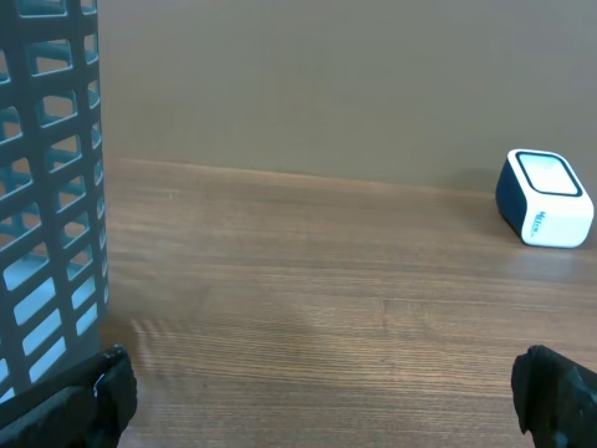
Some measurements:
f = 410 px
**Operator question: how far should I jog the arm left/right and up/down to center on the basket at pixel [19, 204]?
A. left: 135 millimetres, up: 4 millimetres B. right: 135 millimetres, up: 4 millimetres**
A

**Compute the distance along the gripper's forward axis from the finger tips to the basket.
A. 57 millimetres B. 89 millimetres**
B

